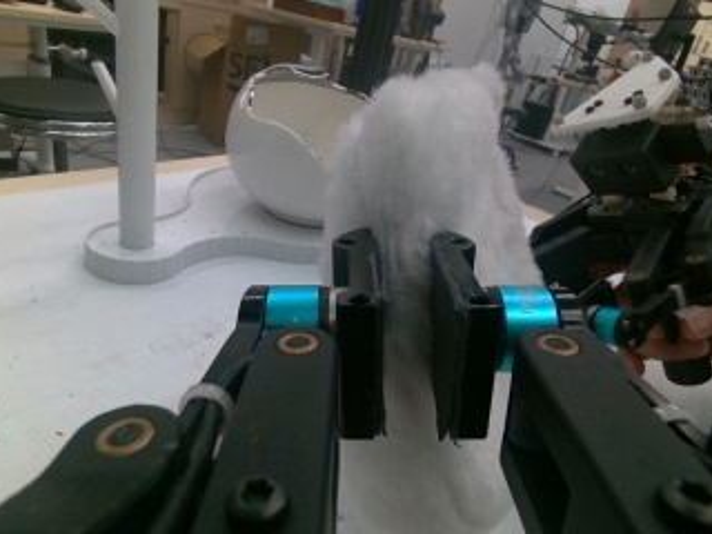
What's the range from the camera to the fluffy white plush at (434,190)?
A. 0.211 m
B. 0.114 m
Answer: B
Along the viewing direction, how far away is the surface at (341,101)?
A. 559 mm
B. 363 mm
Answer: B
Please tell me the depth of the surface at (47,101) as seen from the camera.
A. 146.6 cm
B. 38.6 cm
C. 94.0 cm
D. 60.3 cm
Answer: C
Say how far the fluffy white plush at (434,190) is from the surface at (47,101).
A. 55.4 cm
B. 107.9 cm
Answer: B
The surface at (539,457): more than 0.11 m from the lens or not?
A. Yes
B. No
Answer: B
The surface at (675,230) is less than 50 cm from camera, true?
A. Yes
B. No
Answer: A
